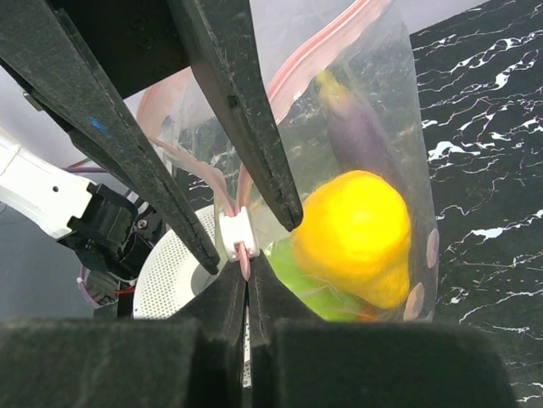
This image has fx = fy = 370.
From the lens, the spot at x=150, y=161 is about 9.1 centimeters away.
The distance from the camera to the spot at x=256, y=306 is 8.8 centimeters.
Given the spot at x=36, y=66 and the spot at x=525, y=201, the farther one from the lens is the spot at x=525, y=201.
